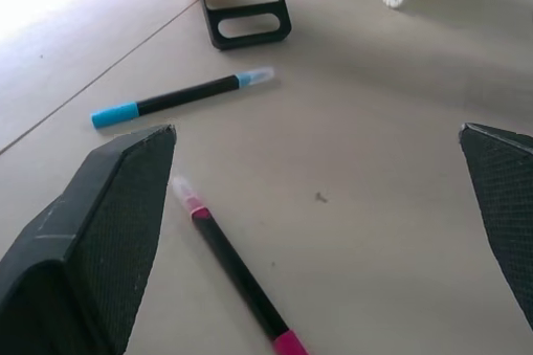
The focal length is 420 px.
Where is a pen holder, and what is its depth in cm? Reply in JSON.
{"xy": [278, 9], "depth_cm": 38.0}
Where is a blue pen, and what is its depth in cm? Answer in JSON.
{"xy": [121, 112], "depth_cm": 28.7}
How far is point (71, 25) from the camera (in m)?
0.40
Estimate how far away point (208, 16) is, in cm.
35.8
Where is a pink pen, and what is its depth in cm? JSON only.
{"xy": [292, 353], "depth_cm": 17.0}
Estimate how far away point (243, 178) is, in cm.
25.1
